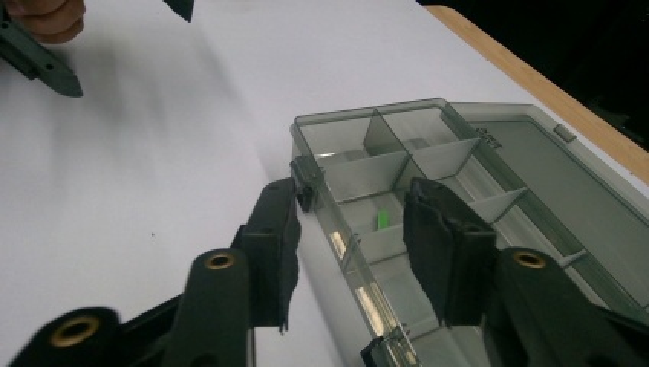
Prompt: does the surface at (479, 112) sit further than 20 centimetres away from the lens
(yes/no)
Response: Yes

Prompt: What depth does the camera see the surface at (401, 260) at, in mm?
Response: 214

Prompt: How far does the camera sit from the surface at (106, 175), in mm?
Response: 223

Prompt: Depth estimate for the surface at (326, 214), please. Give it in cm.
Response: 20.1

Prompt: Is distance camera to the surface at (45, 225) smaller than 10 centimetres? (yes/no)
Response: No

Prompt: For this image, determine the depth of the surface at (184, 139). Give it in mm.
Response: 254

